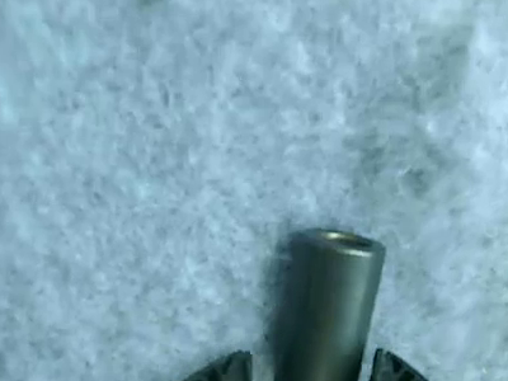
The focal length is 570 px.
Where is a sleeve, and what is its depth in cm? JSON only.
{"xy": [328, 318], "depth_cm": 11.4}
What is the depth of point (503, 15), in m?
0.113
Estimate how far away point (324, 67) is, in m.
0.113
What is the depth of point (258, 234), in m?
0.120
